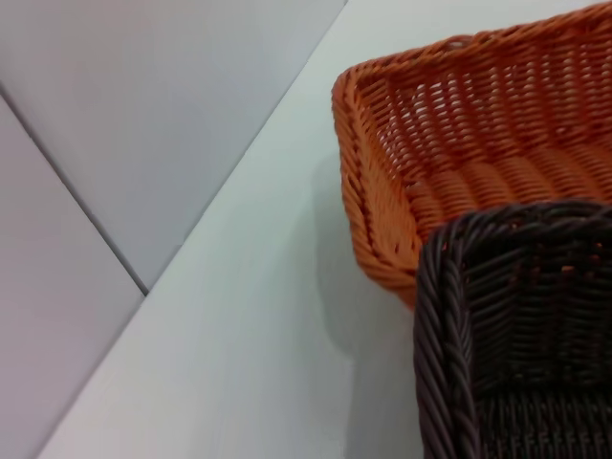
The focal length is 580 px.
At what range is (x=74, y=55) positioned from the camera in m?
0.367

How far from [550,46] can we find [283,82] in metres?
0.285

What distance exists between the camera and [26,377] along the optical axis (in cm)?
38.8

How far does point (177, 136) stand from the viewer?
18.63 inches

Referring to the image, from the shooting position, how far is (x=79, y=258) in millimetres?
410

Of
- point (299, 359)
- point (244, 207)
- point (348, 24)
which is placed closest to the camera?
point (299, 359)

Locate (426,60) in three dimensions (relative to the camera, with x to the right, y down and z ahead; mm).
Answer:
(94, -127, 433)

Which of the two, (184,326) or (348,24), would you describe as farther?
(348,24)

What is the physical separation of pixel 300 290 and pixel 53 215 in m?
0.179

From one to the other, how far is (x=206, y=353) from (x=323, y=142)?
23.6cm

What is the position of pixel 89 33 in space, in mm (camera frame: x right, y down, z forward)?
(-134, -126, 375)

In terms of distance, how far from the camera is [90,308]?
1.411ft

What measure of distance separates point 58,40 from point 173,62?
10.8 centimetres

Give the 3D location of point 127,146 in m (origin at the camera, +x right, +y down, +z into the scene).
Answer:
(-0.124, -0.062, 0.423)

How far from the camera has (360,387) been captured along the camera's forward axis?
369 mm

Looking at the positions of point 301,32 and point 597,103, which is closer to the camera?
point 597,103

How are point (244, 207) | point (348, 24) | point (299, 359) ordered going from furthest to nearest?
point (348, 24), point (244, 207), point (299, 359)

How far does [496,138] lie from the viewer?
17.77 inches

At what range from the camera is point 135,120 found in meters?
0.425

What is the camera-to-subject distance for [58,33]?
0.354m

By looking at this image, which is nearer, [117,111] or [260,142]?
[117,111]

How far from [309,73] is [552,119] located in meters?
0.279

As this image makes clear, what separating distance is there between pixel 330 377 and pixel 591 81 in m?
0.288
